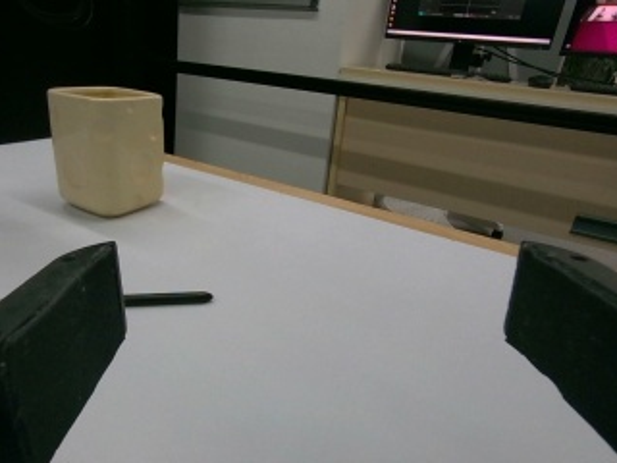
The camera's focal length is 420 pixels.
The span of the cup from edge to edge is 96 mm.
